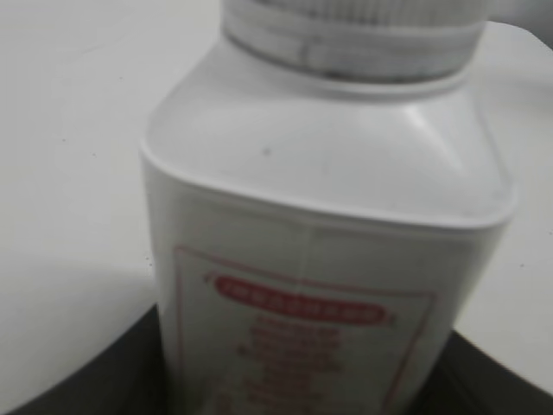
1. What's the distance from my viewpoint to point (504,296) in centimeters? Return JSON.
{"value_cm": 15.4}
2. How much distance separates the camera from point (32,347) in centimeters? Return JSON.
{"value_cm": 12.0}
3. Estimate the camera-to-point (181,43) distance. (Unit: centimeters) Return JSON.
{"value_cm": 31.9}
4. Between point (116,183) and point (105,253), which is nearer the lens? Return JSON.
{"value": "point (105,253)"}
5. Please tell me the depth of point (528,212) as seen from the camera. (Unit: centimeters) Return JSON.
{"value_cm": 19.6}
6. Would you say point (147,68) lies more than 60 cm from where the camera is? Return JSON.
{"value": false}
